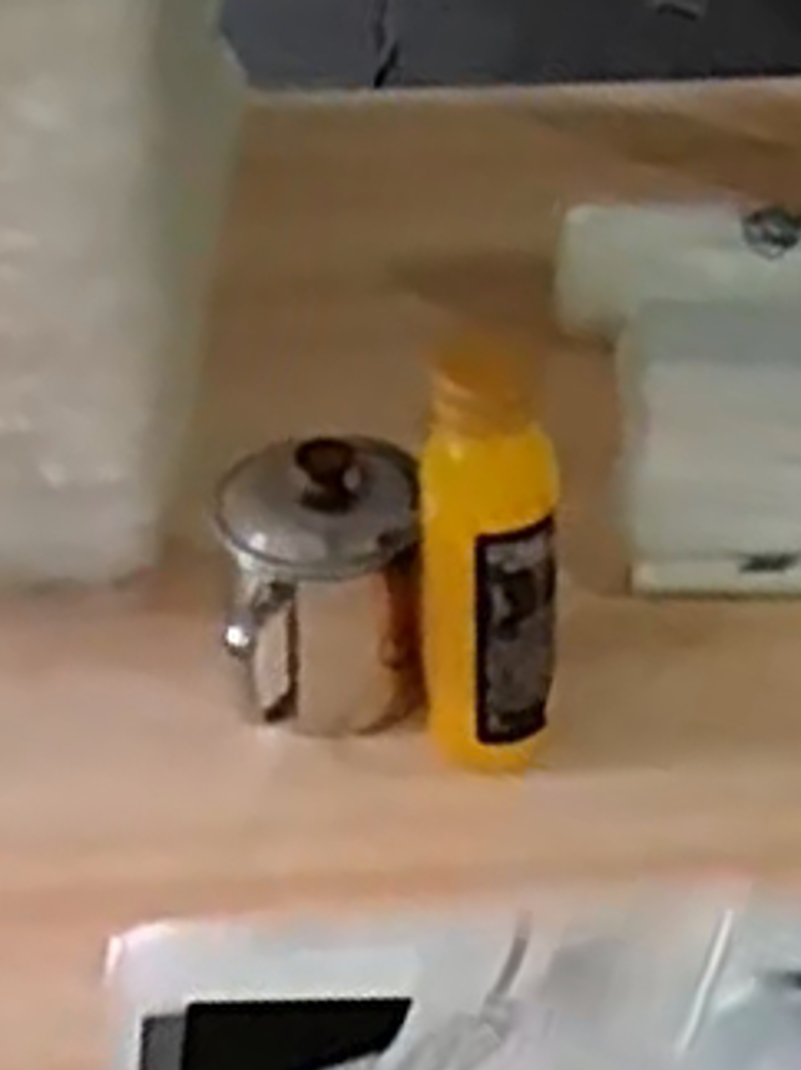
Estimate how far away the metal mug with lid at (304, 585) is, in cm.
87.6
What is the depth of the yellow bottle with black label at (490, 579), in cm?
82.4
